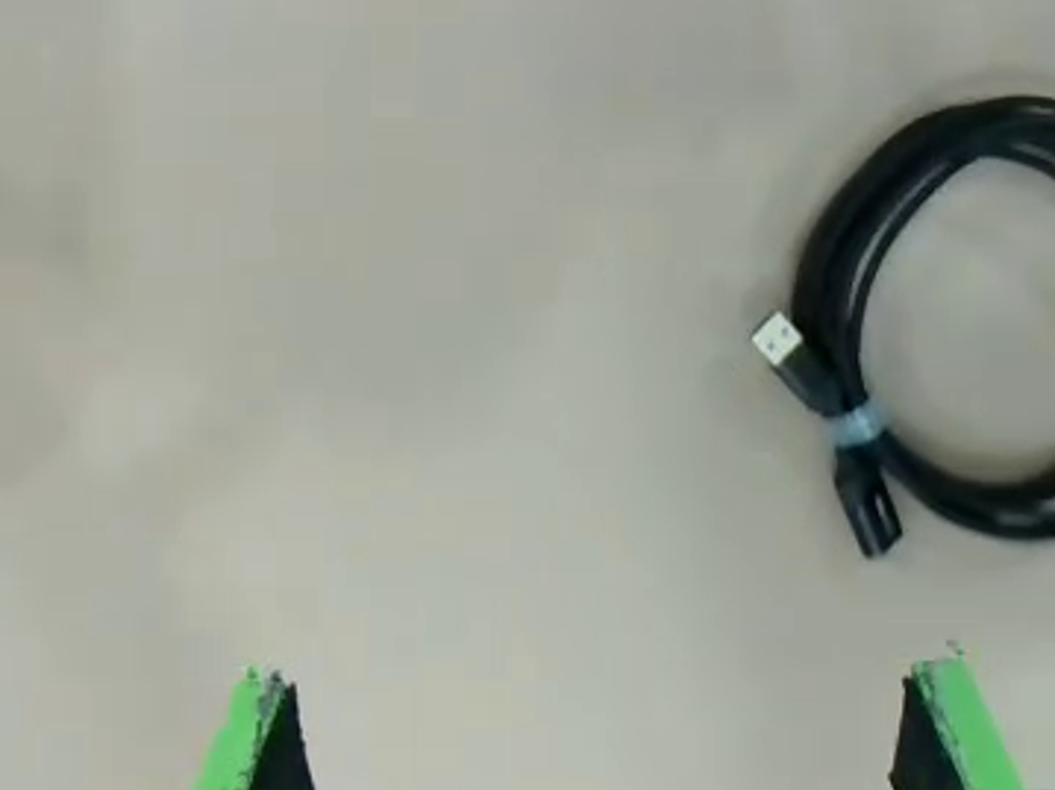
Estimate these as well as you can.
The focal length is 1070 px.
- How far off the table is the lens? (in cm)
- The lens's height over the table is 33.4 cm.
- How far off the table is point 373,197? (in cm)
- Point 373,197 is 0.0 cm above the table.
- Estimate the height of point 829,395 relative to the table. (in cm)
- Measured up from the table, point 829,395 is at 1.8 cm.
